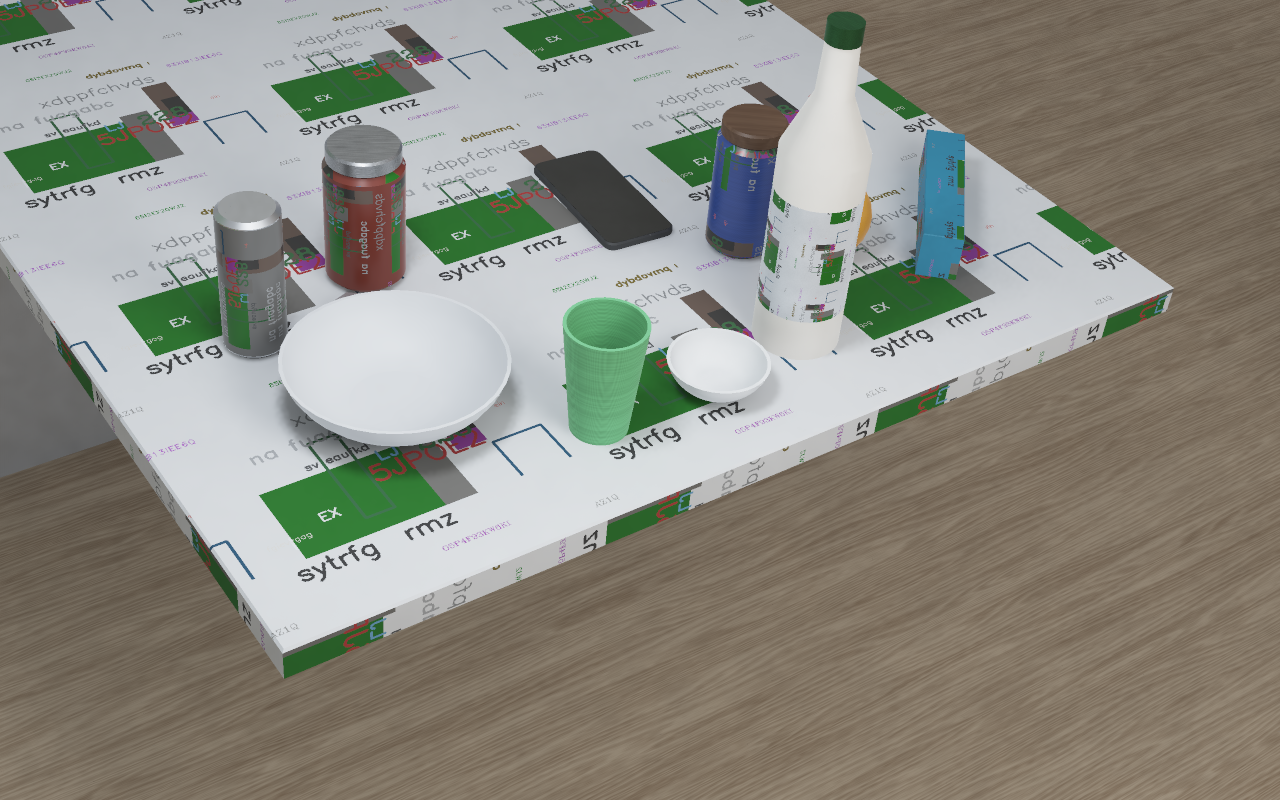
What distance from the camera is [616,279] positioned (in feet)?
5.418

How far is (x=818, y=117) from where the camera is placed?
1.455m

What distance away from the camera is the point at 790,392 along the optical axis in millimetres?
1547

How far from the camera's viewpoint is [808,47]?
2010mm

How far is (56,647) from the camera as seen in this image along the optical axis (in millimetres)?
2172

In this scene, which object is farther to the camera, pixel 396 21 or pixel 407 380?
pixel 396 21

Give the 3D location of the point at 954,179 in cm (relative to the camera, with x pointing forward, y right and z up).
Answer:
(174.0, 29.4, 20.6)

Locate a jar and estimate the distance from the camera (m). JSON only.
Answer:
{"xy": [743, 179], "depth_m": 1.631}

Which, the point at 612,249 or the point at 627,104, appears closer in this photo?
the point at 612,249

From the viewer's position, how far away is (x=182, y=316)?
1562mm

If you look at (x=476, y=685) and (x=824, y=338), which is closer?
(x=824, y=338)

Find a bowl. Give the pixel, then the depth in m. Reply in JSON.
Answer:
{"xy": [394, 366], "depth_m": 1.525}

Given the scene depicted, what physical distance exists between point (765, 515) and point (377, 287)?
962mm

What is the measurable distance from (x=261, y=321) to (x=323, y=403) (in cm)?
8.9

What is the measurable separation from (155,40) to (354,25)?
0.206 metres

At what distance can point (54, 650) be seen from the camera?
2.168 meters

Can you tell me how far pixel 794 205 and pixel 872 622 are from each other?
939 mm

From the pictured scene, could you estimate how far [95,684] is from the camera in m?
2.134

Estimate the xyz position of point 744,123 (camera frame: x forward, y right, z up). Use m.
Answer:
(1.621, 0.091, 0.241)
